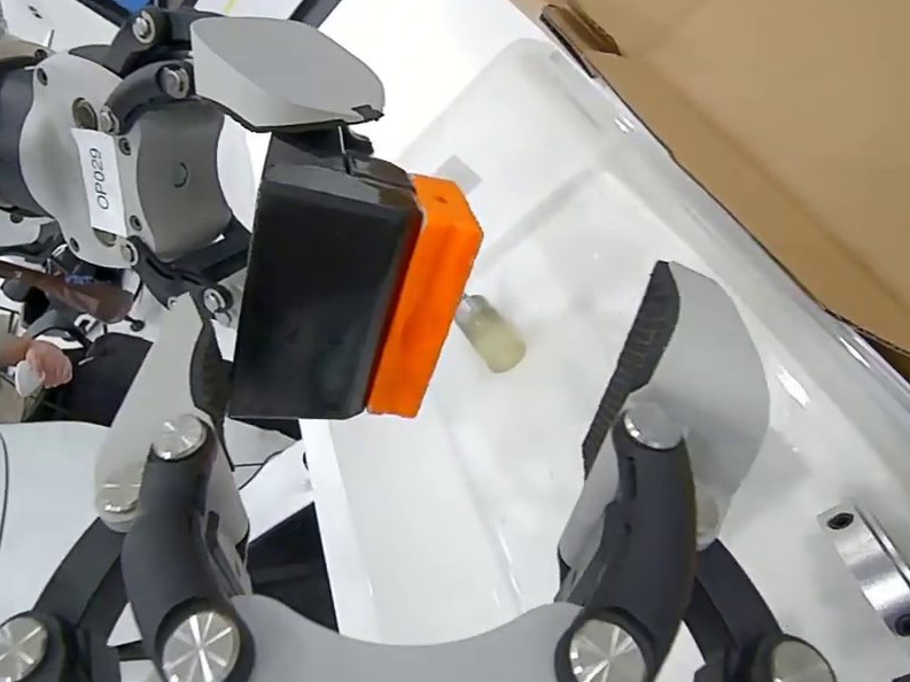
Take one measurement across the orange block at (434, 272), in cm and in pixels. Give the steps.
True span ≈ 6.0 cm
Edge pixels: (405, 417), (453, 182)
Span in the image = √((453 − 405)² + (417 − 182)²) = 240 px
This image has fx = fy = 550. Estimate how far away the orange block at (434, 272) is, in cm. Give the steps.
Depth = focal length × true span / span in the image = 550 × 6.0 / 240 = 13.8 cm
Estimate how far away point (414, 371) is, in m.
0.136
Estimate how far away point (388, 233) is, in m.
0.117
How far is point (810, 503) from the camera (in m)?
0.213
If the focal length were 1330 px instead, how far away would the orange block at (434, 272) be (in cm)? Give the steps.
Depth = focal length × true span / span in the image = 1330 × 6.0 / 240 = 33.2 cm
